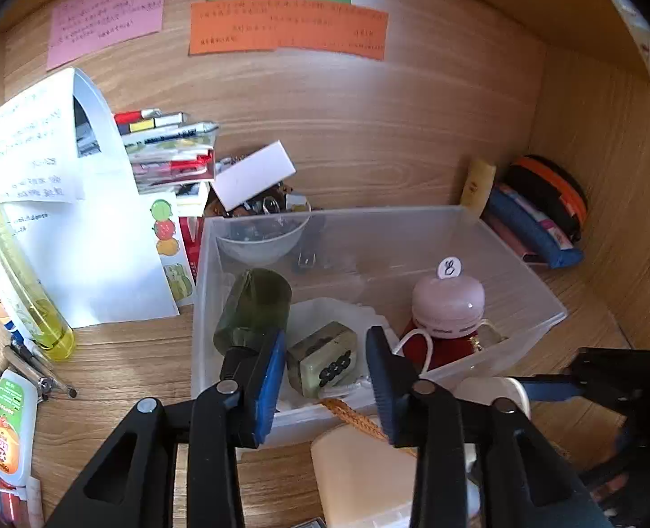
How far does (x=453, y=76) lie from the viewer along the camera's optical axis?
0.896 ft

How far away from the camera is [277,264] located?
0.860 feet

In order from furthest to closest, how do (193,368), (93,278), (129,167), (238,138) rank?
1. (238,138)
2. (93,278)
3. (129,167)
4. (193,368)

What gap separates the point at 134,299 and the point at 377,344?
0.211m

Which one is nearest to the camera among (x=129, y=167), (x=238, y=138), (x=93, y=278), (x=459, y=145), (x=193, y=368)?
(x=193, y=368)

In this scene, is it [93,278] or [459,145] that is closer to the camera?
[93,278]

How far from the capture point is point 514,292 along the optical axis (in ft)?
0.677

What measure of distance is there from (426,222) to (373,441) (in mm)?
213

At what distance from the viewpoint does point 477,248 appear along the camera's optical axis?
0.251 meters

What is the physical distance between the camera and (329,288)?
263mm

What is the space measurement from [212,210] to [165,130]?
8.6 cm

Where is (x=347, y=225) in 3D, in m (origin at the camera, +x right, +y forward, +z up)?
(0.020, 0.244, 0.034)

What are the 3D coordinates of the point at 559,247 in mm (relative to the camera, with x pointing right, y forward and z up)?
(305, 264, 22)

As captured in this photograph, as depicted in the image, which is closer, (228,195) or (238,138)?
(228,195)

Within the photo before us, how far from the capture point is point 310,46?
0.220 meters

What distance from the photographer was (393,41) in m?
0.232

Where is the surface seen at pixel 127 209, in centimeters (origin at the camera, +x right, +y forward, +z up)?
(-13.6, 15.1, 3.8)

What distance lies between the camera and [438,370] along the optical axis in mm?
120

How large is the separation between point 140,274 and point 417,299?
0.731ft

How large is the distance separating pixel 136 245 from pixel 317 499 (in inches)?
8.42

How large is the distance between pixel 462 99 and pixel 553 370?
35.4 centimetres

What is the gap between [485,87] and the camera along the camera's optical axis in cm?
28.9

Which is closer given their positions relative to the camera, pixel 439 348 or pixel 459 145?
pixel 439 348
